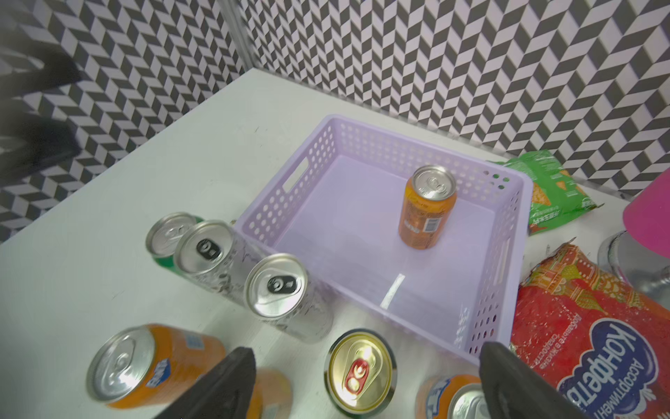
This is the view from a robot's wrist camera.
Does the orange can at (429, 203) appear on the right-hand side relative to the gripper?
Yes.
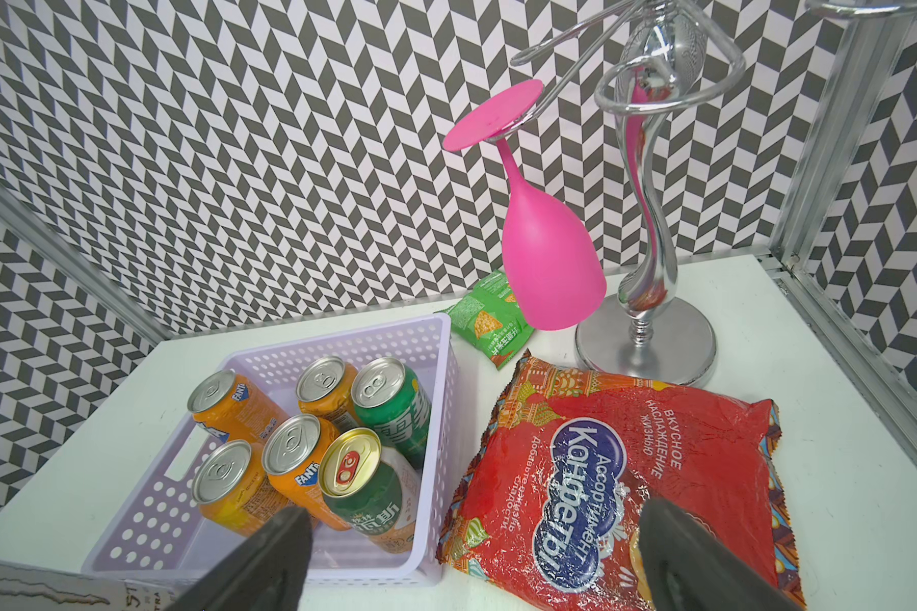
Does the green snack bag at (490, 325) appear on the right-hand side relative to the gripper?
Yes.
